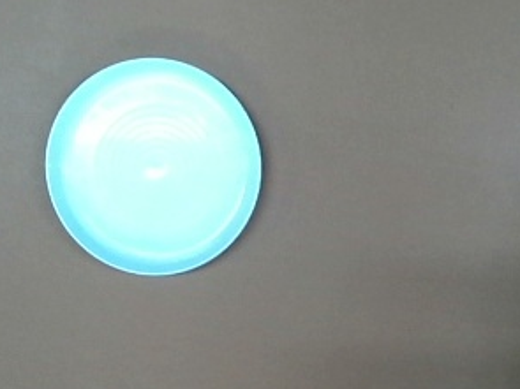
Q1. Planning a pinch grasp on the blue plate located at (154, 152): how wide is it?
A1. 18.2 cm

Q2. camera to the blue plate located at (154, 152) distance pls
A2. 59.2 cm

